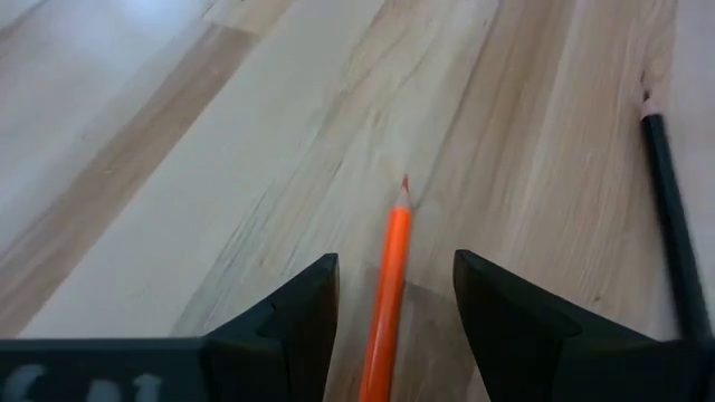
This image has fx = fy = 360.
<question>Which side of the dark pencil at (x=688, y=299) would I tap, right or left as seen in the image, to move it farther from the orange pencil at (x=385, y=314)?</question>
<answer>left</answer>
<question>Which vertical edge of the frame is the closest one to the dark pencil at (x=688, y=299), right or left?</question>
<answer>right</answer>
